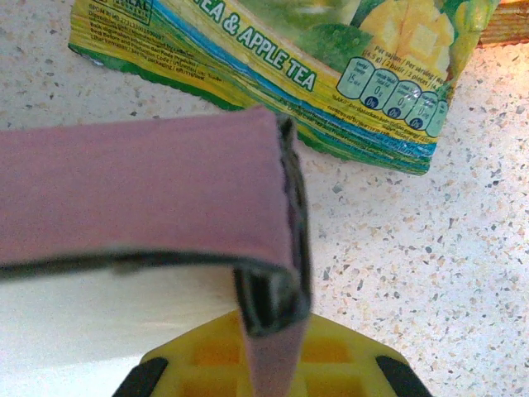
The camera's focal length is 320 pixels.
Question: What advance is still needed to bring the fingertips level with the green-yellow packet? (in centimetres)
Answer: Around 4.1 cm to go.

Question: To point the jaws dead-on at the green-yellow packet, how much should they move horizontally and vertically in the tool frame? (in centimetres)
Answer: Slide 3.0 cm to the right and 6.4 cm up.

